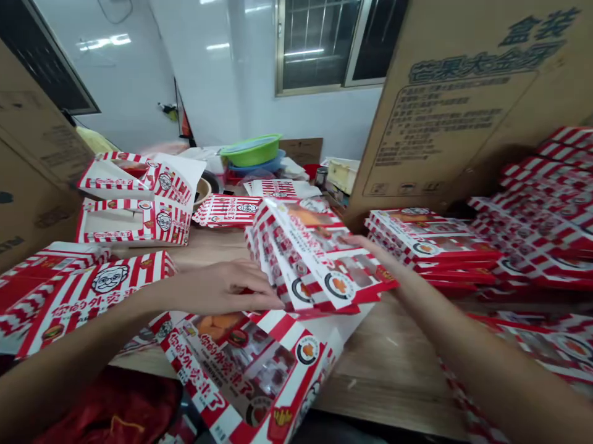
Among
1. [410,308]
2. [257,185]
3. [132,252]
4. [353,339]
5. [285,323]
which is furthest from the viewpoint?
[257,185]

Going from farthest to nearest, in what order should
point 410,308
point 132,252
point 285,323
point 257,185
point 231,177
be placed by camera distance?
1. point 231,177
2. point 257,185
3. point 132,252
4. point 410,308
5. point 285,323

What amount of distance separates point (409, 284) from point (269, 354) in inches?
8.91

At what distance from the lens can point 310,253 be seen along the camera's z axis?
0.812 feet

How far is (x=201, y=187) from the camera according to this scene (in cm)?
79.6

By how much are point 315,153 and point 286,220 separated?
1.96 meters

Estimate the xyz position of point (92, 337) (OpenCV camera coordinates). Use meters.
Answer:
(-0.175, 0.135, 0.131)

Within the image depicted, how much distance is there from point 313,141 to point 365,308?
192.0 cm

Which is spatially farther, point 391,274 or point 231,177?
point 231,177

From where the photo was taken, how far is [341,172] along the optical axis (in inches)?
25.08

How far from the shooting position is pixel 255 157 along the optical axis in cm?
86.6

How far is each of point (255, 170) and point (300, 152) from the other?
50.62 inches

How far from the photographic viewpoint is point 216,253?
53.1cm

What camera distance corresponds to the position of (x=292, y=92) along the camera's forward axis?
163.1 cm

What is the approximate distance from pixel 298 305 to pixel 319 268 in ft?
0.20

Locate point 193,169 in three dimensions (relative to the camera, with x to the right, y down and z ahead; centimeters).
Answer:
(-39.2, -27.4, 67.4)

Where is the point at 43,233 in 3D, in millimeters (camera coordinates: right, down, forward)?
(-668, 41, 365)

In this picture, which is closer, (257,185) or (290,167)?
(257,185)

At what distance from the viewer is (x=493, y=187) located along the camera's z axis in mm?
555

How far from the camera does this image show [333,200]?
787 mm

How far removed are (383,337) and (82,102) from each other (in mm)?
2899

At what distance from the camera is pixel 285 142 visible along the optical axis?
6.196 feet

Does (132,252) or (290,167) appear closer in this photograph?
(132,252)
